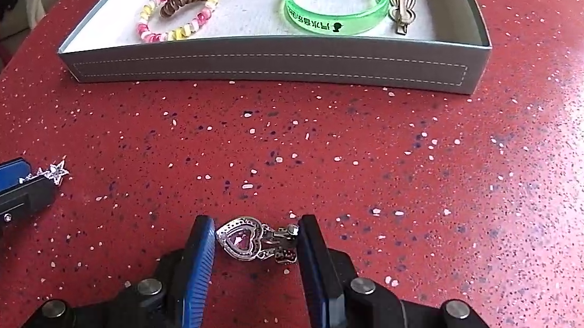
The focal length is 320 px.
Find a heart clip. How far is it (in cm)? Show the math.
Pixel: (257, 242)
Endpoints: (255, 260), (258, 219)
Apparent size = √((258 − 255)² + (260 − 219)²) = 41 px
Actual size ≈ 1.6 cm
Depth = focal length × actual size / apparent size = 320 × 1.6 / 41 = 12.5 cm
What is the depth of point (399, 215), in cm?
13.1
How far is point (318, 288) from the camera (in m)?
0.075
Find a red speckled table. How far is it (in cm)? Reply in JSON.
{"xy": [447, 164], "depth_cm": 13.8}
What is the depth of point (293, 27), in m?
0.211
